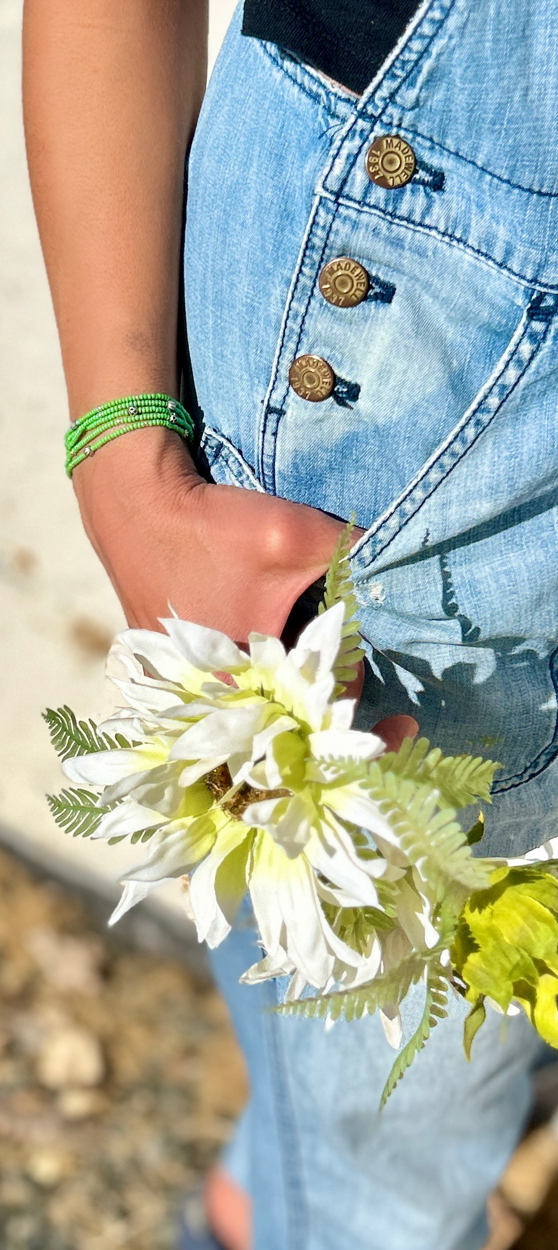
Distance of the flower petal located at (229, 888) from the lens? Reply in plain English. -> 0.567 m, roughly.
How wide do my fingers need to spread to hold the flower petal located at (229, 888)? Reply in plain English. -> Around 0.022 m across.
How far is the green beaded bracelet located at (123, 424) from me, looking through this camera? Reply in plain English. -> The camera is 0.709 m from the green beaded bracelet located at (123, 424).
